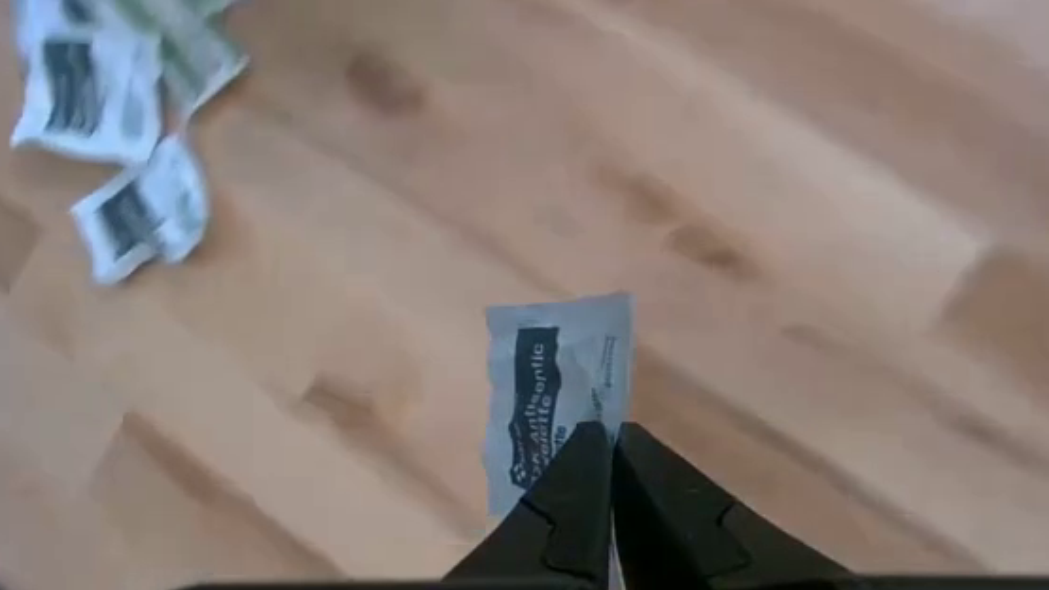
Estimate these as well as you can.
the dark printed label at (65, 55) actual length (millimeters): 33
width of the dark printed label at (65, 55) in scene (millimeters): 18
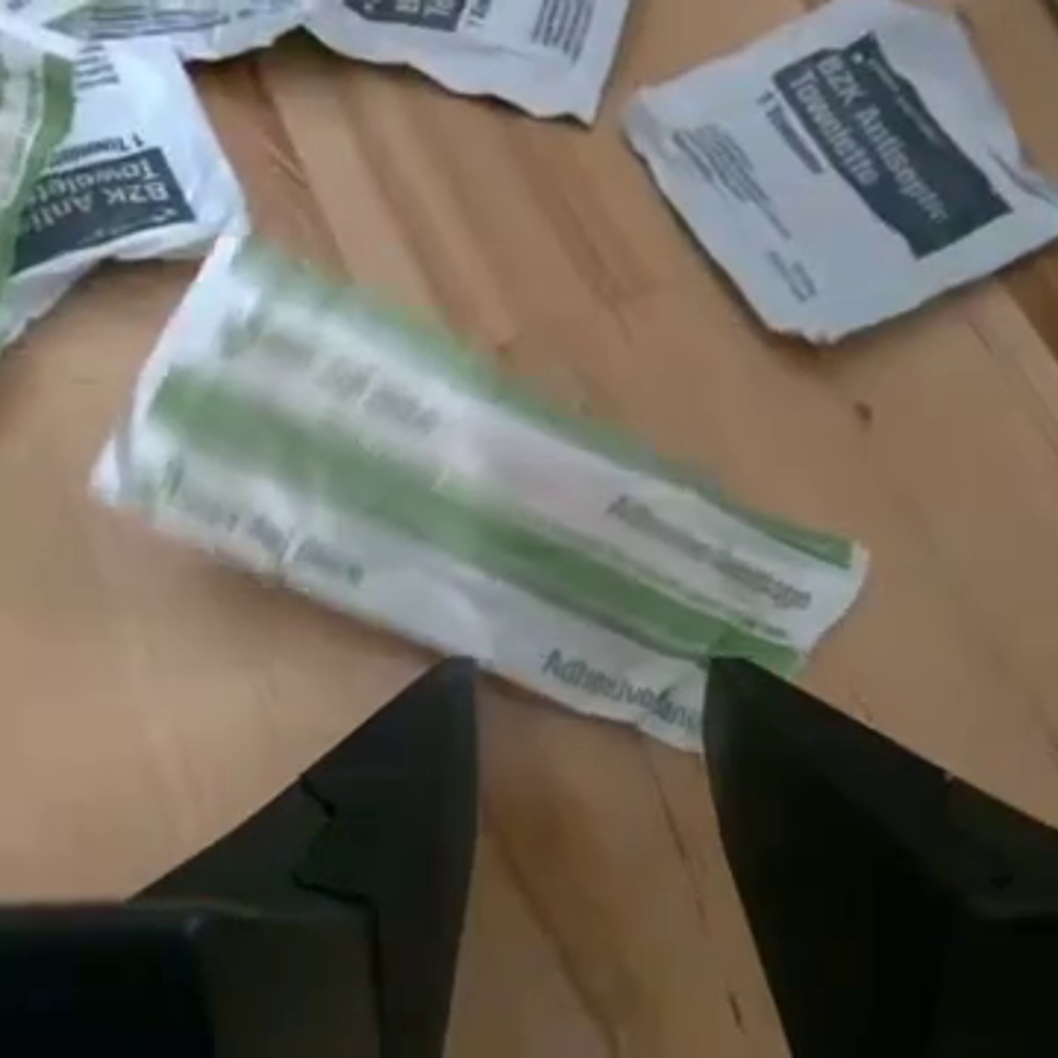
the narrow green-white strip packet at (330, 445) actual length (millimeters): 84
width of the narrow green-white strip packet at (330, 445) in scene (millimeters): 32
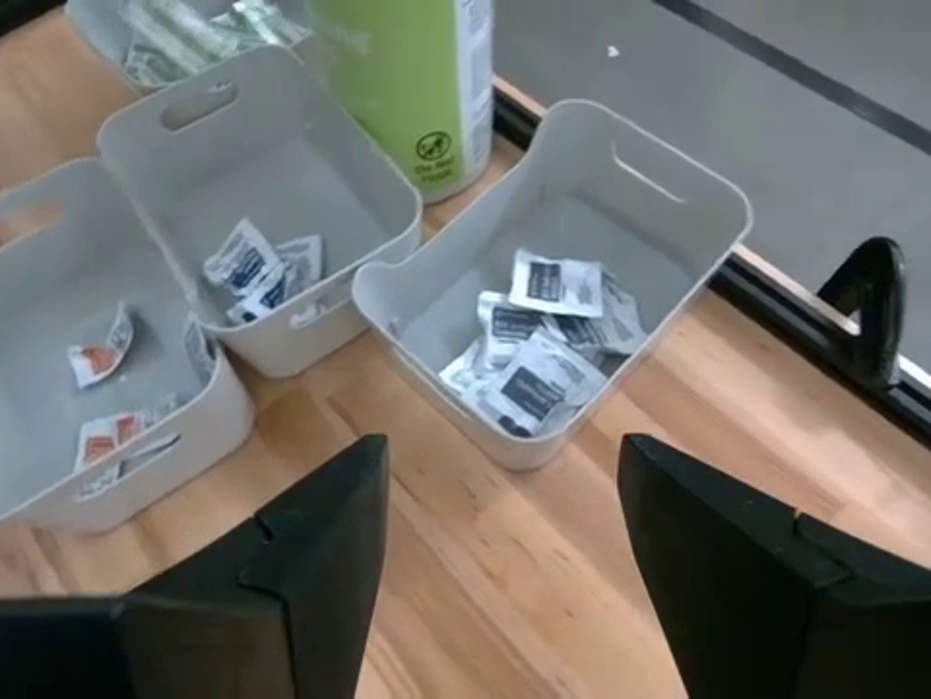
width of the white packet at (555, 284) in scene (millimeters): 54
